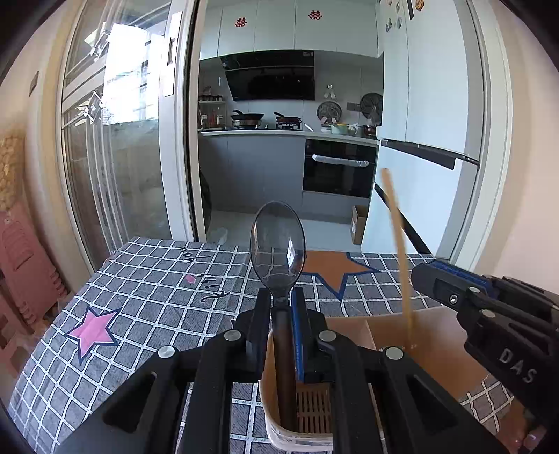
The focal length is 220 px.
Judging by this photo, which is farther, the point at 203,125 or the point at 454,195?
the point at 203,125

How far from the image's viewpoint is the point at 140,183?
1.688ft

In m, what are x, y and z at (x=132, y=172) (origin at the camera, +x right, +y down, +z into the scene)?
(-0.438, -0.194, 0.499)

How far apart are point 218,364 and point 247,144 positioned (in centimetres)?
187.6

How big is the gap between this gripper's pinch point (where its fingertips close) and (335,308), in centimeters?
20.6

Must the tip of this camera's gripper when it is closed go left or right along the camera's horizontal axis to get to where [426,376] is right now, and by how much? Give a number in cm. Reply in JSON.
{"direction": "right", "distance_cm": 5.0}

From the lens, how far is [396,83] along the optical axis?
72.4 centimetres

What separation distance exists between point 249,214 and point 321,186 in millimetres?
707

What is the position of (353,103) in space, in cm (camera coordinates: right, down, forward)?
(72.5, -137.6, 179.3)

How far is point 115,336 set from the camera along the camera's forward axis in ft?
0.716

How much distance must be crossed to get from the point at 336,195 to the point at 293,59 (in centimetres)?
135.2

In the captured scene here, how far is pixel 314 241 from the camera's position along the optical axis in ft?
5.314

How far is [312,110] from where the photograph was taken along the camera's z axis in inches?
74.76

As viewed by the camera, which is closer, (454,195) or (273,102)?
(454,195)

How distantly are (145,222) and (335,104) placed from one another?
6.713ft

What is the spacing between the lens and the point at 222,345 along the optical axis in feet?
0.232

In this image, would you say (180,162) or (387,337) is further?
(180,162)

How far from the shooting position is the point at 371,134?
1721mm

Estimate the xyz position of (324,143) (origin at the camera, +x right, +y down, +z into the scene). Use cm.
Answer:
(34.3, -77.4, 160.5)

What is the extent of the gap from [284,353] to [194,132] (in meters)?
0.466

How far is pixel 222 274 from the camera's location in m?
0.373

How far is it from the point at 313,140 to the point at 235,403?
5.774 ft

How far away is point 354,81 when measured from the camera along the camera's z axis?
1.663m

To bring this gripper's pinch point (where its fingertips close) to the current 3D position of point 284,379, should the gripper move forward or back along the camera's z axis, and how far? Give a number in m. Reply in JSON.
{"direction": "back", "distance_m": 0.040}

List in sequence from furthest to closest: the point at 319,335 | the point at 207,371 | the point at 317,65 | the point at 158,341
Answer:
the point at 317,65 → the point at 158,341 → the point at 319,335 → the point at 207,371

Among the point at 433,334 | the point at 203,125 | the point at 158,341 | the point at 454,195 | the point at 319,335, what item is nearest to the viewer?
the point at 319,335

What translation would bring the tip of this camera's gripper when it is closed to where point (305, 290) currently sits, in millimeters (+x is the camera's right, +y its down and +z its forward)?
(38, 49, 213)
